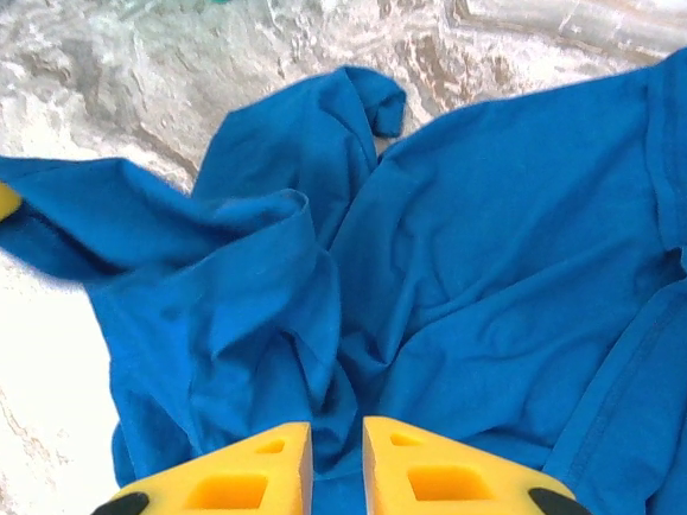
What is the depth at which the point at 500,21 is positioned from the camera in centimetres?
41.0

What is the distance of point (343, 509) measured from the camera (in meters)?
0.271

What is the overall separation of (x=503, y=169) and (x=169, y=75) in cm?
33.0

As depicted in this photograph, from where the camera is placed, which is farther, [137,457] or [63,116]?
[63,116]

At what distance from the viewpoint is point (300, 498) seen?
69 millimetres

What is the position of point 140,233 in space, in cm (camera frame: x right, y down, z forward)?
(-9.0, -1.1, 20.3)

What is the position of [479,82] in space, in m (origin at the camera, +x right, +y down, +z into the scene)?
(0.114, -0.146, 0.392)

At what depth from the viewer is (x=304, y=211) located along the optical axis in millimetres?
209

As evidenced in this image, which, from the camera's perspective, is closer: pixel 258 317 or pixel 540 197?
pixel 258 317

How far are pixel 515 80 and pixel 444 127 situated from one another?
0.086 m

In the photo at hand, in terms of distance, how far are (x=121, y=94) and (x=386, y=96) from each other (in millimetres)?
271

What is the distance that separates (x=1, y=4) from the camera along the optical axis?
0.539 meters

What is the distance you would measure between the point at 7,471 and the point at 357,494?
0.899 feet

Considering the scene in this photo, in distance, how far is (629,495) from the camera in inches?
9.78

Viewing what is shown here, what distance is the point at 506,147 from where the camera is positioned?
36.0cm

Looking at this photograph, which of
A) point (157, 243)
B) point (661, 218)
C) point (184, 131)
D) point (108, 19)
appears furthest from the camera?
point (108, 19)

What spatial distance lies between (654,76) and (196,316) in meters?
0.369

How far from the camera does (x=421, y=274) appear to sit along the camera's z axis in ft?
0.996

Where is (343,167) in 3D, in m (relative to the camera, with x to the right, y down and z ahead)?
(0.000, -0.064, 0.333)

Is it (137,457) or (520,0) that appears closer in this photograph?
(137,457)

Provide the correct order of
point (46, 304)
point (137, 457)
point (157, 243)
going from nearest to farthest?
point (157, 243) → point (137, 457) → point (46, 304)

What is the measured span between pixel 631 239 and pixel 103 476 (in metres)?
0.404

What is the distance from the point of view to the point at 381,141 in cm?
38.1
